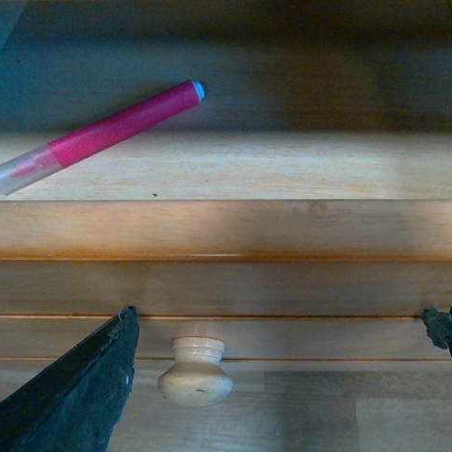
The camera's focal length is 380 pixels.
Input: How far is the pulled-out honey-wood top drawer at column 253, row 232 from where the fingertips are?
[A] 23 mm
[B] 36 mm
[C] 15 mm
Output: [B]
